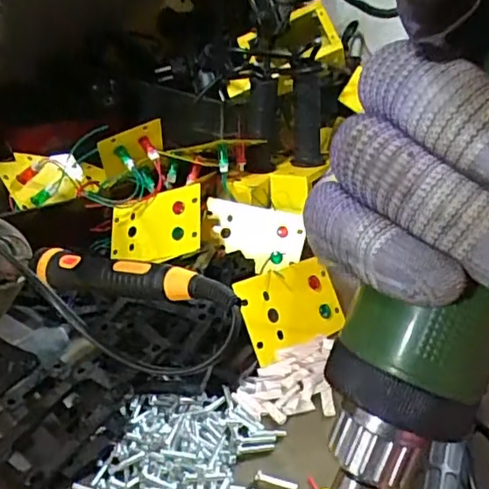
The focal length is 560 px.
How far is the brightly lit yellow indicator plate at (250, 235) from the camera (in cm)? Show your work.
Edges: (208, 217), (305, 237)
Actual size ~ 9.0 cm
Size in the image = sqrt((305 - 208)**2 + (237 - 217)**2) = 99 px
Distance from the camera = focal length * actual size / size in the image = 560 * 9.0 / 99 = 50.9 cm
